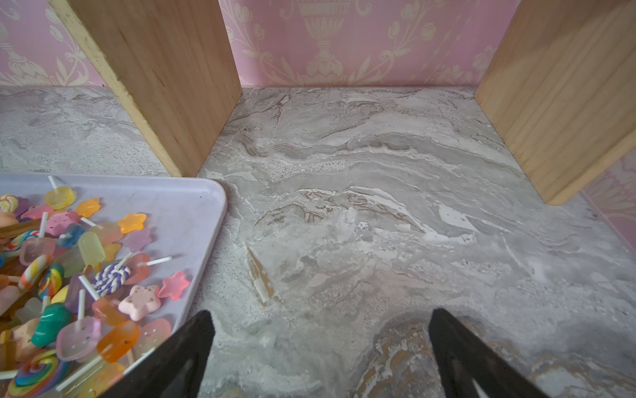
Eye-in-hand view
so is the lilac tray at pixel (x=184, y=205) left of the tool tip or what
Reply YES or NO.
YES

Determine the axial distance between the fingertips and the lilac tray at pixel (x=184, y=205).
~13.6 centimetres

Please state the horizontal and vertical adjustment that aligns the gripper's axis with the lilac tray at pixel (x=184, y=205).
left: 13.9 centimetres, then down: 2.2 centimetres

